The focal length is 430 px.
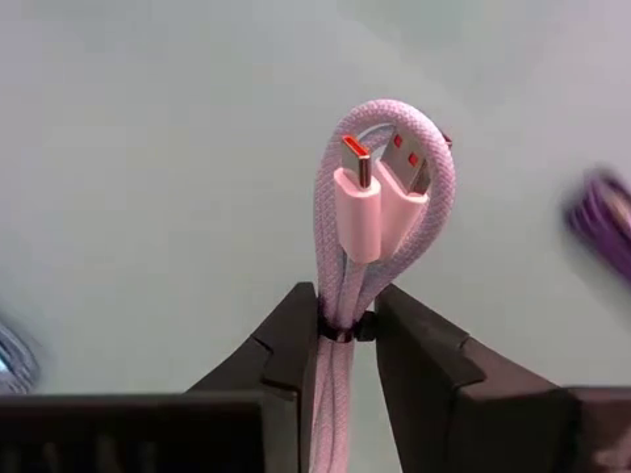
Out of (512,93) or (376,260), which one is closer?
(376,260)

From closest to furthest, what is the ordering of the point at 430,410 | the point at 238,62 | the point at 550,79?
the point at 430,410 < the point at 550,79 < the point at 238,62

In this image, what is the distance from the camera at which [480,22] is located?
0.230 m

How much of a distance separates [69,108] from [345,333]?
0.811ft

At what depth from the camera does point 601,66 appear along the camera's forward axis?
214mm

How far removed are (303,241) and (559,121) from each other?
0.464 feet

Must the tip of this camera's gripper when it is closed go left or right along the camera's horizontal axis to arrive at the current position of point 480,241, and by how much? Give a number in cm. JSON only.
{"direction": "right", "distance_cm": 6.9}

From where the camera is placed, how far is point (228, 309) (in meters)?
0.219

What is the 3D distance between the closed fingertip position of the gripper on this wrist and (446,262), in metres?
0.111

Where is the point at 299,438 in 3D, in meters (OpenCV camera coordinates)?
(-0.002, 0.026, 0.056)

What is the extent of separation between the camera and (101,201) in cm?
24.2

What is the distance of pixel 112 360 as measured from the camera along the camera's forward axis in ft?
0.731

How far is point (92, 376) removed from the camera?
22.3cm

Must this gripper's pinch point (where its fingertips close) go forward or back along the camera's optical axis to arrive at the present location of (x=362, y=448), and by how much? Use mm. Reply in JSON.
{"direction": "forward", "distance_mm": 86}

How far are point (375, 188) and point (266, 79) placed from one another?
0.183 m

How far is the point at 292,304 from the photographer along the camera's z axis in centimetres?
9.2

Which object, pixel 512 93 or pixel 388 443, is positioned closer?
pixel 388 443

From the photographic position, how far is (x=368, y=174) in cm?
8.3

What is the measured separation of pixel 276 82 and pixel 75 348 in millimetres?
183

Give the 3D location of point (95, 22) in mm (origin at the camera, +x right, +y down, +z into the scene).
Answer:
(-141, -137, 270)

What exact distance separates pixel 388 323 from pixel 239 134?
0.175 metres

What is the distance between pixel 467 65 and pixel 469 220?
8.5cm

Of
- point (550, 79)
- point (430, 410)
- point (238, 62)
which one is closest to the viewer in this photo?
point (430, 410)

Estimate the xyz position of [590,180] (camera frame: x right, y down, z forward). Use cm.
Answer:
(13.1, -2.7, 20.3)

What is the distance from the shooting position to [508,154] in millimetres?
213

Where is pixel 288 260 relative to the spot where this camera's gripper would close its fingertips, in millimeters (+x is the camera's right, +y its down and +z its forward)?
(-24, -5, 110)

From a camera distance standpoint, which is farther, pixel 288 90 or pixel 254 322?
pixel 288 90
